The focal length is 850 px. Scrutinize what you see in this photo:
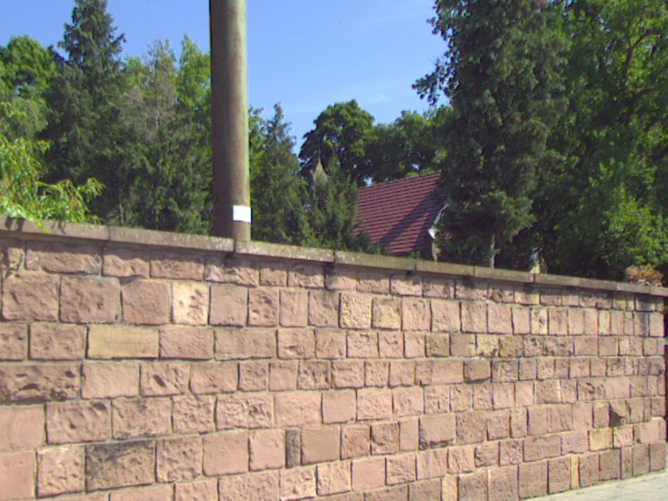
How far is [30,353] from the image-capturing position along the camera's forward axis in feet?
14.0

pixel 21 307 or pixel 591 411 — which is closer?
pixel 21 307

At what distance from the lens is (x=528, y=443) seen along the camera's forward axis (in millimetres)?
7617

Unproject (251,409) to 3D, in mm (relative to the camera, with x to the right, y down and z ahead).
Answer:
(-527, 971, 5340)

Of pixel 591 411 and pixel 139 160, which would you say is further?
pixel 139 160

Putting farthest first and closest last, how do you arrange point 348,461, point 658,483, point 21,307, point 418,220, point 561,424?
point 418,220 → point 658,483 → point 561,424 → point 348,461 → point 21,307

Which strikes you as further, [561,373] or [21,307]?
[561,373]

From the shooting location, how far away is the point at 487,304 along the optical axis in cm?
730

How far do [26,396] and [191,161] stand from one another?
21424 mm

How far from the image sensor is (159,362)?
15.9 feet

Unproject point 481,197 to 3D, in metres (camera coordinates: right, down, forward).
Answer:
(3.07, -1.05, 18.66)

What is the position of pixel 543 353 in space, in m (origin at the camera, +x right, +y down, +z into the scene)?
(1.87, 0.90, 7.89)

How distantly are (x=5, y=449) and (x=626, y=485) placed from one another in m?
6.20

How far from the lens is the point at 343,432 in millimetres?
5929

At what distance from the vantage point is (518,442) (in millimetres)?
7529

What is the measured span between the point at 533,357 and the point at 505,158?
1113cm

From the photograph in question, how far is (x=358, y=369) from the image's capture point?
6049 mm

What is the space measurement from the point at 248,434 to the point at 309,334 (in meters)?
0.83

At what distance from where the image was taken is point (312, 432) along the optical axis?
572 cm

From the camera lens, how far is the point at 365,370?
241 inches

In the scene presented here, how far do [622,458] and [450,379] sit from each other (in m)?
2.98

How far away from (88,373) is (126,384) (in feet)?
0.82

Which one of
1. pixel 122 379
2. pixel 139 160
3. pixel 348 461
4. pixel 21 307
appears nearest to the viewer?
pixel 21 307
